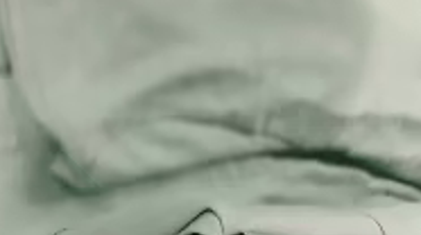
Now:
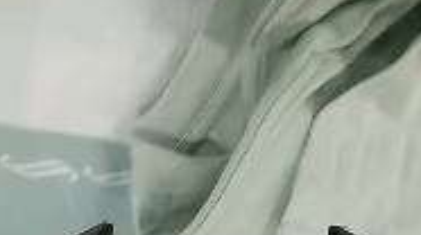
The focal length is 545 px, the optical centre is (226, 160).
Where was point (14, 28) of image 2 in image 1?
out of view
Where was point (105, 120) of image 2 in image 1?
out of view
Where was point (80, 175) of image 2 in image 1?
out of view
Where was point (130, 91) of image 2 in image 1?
out of view
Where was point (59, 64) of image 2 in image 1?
out of view
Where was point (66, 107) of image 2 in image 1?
out of view
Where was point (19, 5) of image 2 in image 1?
out of view
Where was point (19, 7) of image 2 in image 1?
out of view
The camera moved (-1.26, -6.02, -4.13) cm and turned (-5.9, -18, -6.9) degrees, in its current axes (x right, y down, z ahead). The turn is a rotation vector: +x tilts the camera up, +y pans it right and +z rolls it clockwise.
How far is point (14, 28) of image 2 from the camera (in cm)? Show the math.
In image 1: out of view, so can't triangulate
Depth by eye ≈ 22.1 cm
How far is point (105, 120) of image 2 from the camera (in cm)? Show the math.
In image 1: out of view, so can't triangulate
Depth by eye ≈ 25.0 cm
